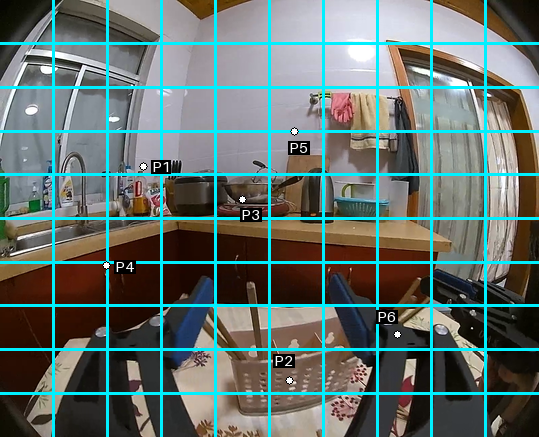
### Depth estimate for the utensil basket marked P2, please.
Its depth is about 20.7 centimetres.

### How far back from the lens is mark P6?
6.3 centimetres or so.

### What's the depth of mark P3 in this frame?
Approximately 98.4 centimetres.

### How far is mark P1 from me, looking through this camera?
Roughly 121.2 centimetres.

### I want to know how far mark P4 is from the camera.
Maybe 53.8 centimetres.

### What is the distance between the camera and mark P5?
That's 120.1 centimetres.

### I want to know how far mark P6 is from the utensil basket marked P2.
Approximately 21.0 centimetres.

